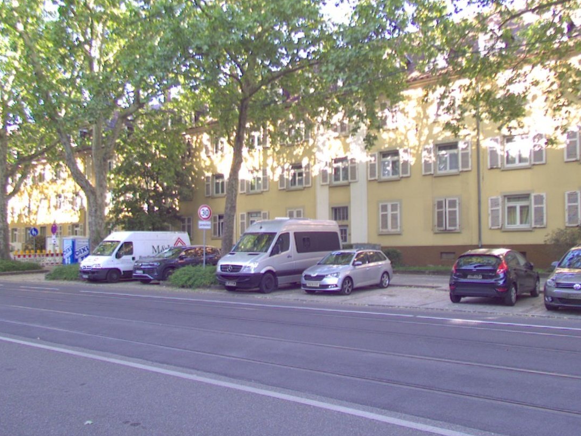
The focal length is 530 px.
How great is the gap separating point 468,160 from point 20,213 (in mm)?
47257

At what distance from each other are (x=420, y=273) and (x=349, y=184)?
8.67 m

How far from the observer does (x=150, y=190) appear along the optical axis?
43.4 meters

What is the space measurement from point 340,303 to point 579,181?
1521cm

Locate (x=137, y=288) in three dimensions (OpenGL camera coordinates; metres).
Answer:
(-6.43, -2.86, -22.28)

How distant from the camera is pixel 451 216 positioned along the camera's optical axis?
91.9ft

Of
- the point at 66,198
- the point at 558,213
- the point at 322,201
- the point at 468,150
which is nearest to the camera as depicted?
the point at 558,213

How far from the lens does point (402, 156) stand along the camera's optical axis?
29.9 meters

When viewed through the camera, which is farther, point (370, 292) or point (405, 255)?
point (405, 255)

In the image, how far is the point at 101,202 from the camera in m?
28.1

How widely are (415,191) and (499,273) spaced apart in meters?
15.9

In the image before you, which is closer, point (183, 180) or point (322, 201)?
point (322, 201)

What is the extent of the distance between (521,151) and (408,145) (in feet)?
19.1

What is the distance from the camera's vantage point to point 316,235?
820 inches

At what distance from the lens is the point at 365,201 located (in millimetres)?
31293

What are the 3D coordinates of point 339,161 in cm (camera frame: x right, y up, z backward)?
(300, 336, -3318)

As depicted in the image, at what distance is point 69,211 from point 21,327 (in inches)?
1698

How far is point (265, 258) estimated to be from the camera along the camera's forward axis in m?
18.3

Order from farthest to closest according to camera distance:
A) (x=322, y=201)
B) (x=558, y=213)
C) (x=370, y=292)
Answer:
(x=322, y=201) → (x=558, y=213) → (x=370, y=292)

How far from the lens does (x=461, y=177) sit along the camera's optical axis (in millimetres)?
27924

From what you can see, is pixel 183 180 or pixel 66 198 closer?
pixel 183 180

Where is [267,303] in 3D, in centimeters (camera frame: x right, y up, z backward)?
(-63, -232, -1486)

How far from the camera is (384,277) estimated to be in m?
19.4
